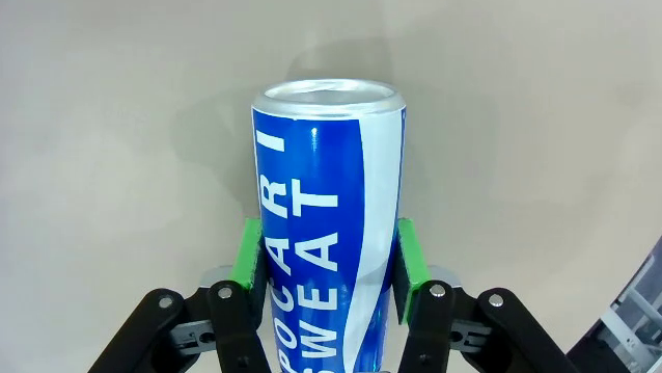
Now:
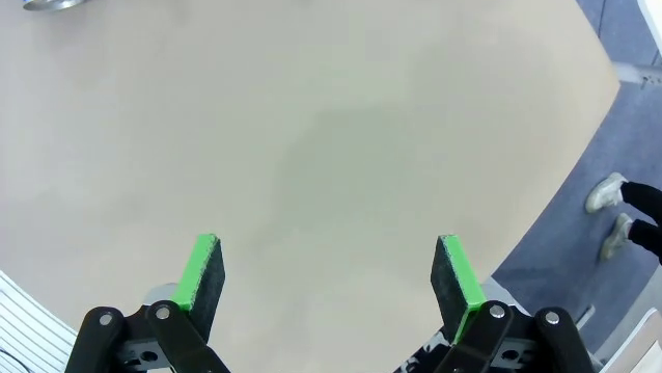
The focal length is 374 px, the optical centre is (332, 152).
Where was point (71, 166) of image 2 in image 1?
[50, 343]
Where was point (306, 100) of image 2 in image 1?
hidden
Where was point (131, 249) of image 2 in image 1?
out of view
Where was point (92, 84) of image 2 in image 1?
[30, 269]
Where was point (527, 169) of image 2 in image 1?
[612, 256]
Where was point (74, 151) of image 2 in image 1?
[45, 330]
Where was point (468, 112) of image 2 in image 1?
[544, 221]
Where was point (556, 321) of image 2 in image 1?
on the gripper
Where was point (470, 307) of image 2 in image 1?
on the gripper
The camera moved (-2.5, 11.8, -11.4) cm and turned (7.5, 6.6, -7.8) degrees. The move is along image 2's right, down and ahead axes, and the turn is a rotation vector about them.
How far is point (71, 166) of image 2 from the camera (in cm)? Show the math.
Match in image 1: (50, 343)
Lens distortion: too large to triangulate
Estimated depth ≈ 25.9 cm
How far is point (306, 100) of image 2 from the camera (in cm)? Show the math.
Match in image 1: hidden, so can't triangulate
Estimated depth ≈ 28.6 cm
